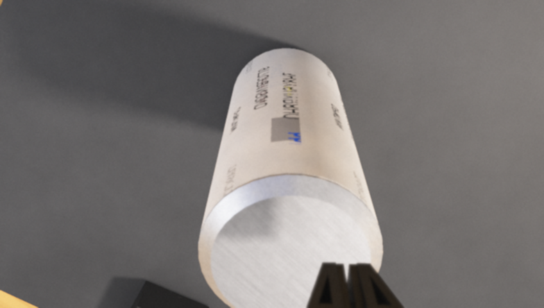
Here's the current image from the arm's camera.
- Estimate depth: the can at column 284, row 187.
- around 5.5 in
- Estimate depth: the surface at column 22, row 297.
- around 13.0 in
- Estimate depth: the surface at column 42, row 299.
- around 13.0 in
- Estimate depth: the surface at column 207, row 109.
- around 10.7 in
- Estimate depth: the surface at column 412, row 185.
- around 11.5 in
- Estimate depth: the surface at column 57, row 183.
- around 11.6 in
